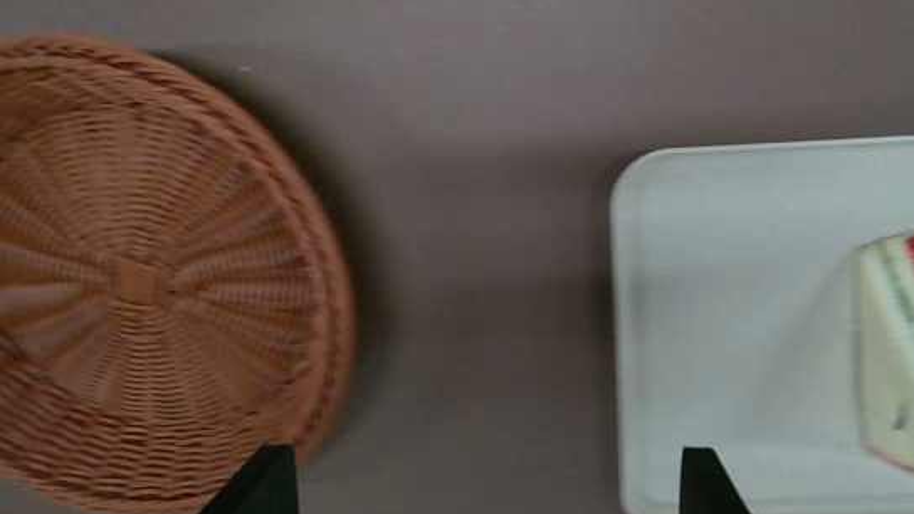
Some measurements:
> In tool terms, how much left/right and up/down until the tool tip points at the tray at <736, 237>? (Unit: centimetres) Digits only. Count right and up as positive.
[13.2, 1.8]
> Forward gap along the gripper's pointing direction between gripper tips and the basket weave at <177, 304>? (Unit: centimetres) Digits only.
24.8
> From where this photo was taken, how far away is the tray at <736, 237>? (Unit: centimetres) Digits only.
39.6
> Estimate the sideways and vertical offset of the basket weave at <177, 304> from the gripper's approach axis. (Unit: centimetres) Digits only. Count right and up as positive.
[-21.8, -2.6]
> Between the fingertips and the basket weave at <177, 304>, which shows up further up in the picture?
the basket weave at <177, 304>
